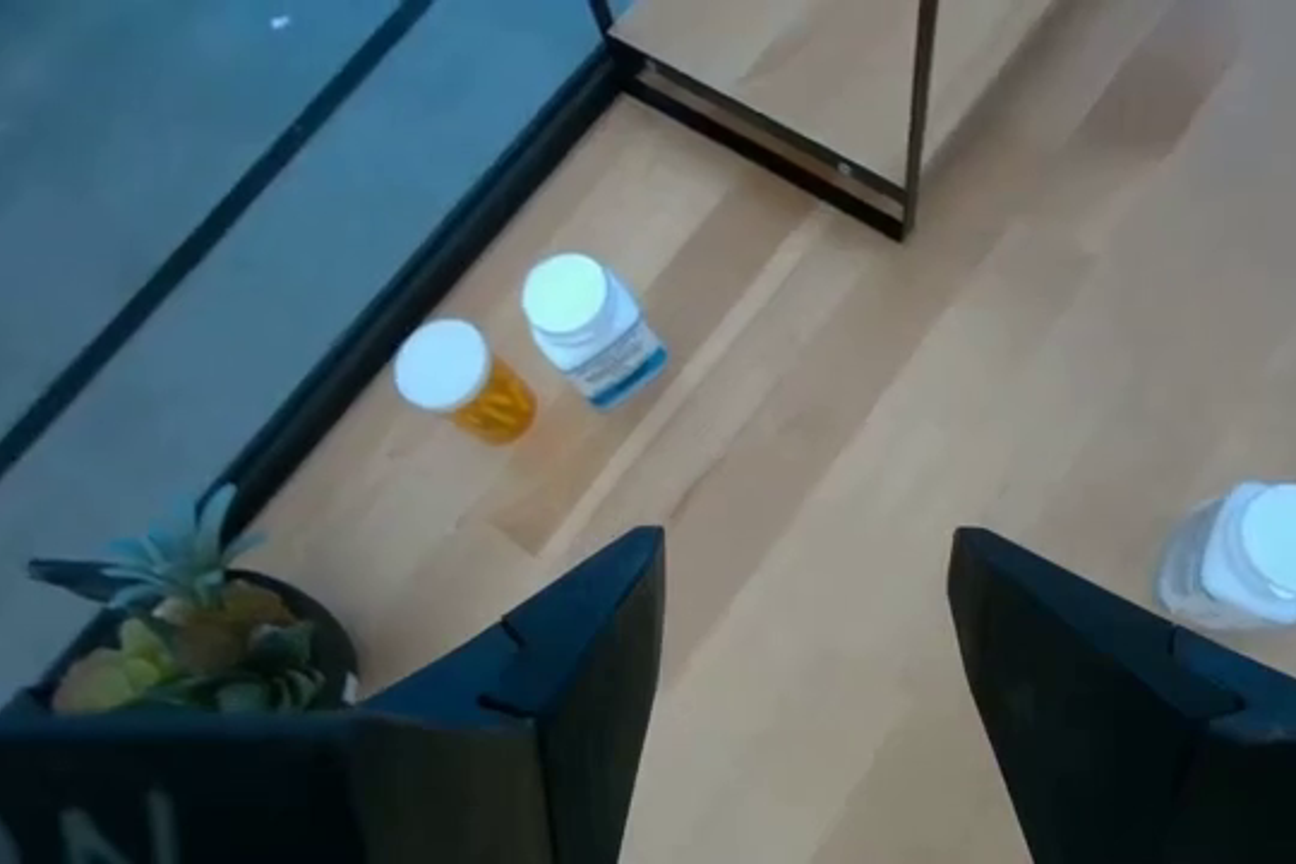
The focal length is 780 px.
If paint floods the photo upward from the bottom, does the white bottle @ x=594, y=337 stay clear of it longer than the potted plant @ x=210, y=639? yes
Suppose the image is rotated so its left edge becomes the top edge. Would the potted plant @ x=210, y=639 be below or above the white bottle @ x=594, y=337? above
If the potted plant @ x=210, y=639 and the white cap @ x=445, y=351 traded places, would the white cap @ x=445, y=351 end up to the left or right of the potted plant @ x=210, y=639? left
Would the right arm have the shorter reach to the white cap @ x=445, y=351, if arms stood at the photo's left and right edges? no
